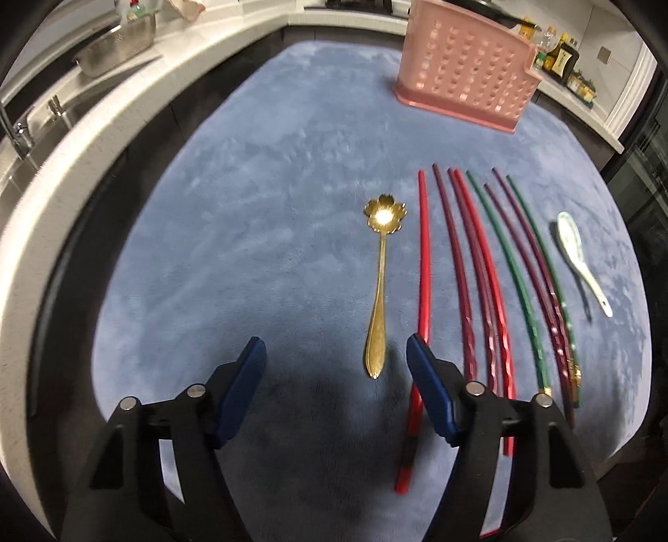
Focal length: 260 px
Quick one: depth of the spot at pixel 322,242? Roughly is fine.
0.17 meters
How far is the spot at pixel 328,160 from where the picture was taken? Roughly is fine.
0.20 meters
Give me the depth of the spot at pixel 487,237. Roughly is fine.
0.18 meters
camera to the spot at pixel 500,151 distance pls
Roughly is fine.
0.24 meters
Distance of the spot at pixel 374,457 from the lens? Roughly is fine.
0.11 meters
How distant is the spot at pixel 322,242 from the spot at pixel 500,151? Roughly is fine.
0.25 meters
